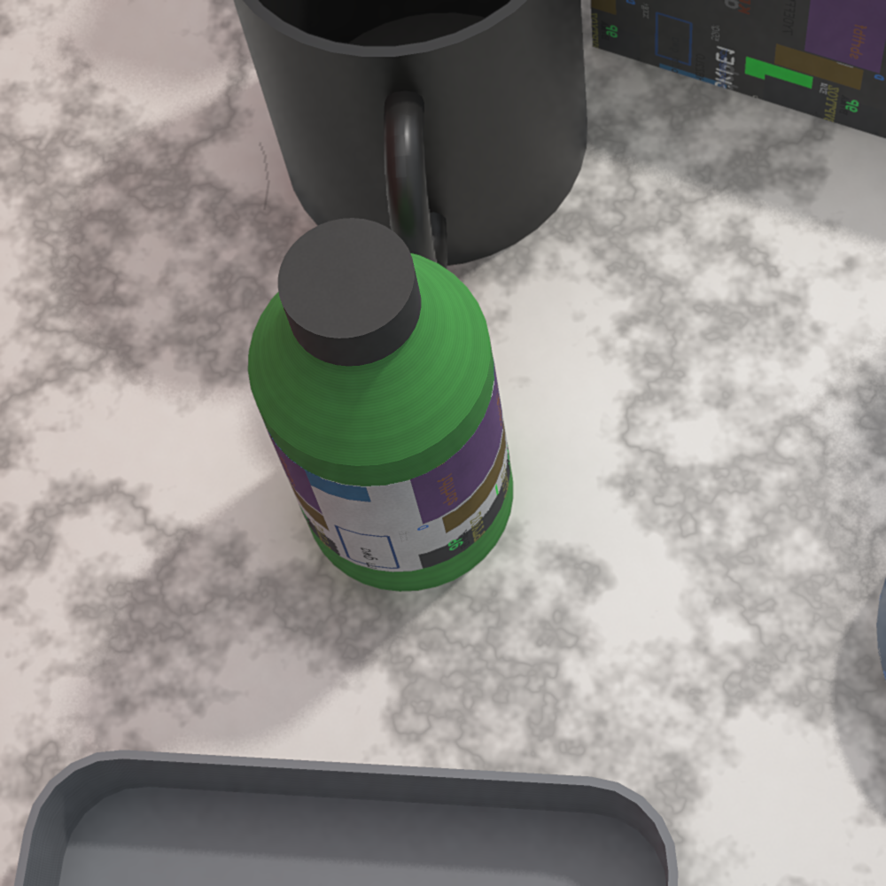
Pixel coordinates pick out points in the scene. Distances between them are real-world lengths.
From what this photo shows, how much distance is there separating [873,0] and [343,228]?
173 millimetres

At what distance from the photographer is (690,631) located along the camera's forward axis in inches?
19.10

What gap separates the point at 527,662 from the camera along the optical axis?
1.595ft

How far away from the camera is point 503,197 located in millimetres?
516

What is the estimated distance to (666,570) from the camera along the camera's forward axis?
49.3cm

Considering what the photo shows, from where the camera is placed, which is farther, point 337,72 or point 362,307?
point 337,72

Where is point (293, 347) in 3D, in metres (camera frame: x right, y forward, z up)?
(-0.033, 0.418, 0.021)

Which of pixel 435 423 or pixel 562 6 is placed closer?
pixel 435 423

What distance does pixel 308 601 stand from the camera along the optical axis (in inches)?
19.66

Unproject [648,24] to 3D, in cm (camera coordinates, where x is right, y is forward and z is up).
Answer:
(6.0, 54.4, 12.2)

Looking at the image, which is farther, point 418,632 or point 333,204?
point 333,204

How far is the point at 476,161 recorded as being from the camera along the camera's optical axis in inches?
19.50

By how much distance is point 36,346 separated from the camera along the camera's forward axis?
54.2 cm

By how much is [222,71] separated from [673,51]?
139 mm

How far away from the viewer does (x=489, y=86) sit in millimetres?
470

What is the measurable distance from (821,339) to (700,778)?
0.424 feet

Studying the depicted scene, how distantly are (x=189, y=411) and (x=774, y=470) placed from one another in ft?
0.537
